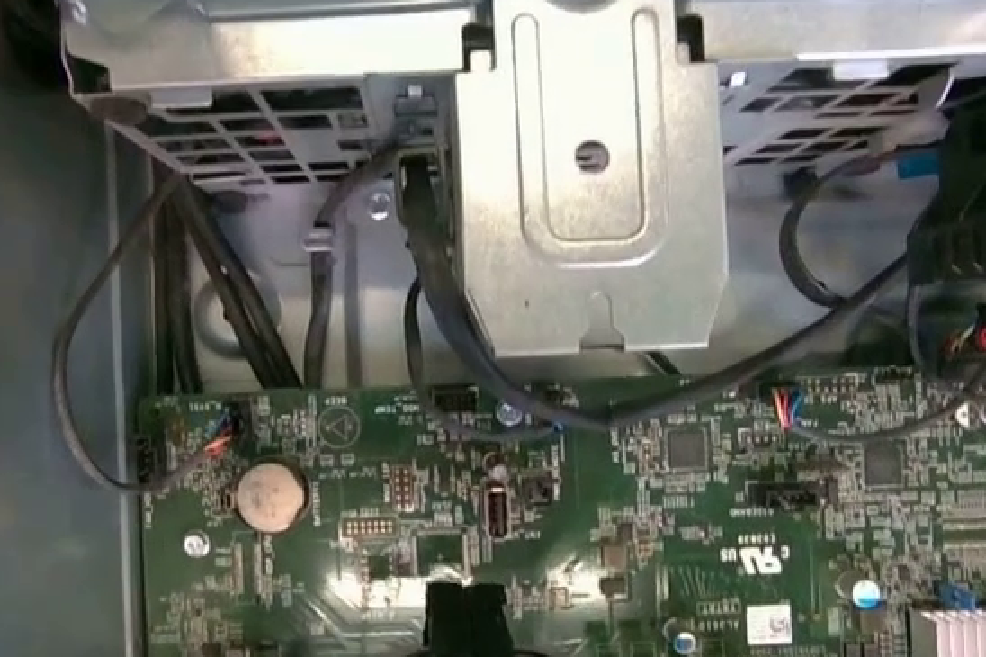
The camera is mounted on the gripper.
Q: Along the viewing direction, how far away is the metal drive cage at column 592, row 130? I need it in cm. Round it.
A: Close to 13 cm.
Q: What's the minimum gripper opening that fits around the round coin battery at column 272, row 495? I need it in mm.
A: About 20 mm.
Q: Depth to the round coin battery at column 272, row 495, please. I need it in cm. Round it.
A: The depth is 20 cm.
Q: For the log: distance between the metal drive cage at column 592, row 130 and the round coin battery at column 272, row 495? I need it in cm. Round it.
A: Looks like 13 cm.
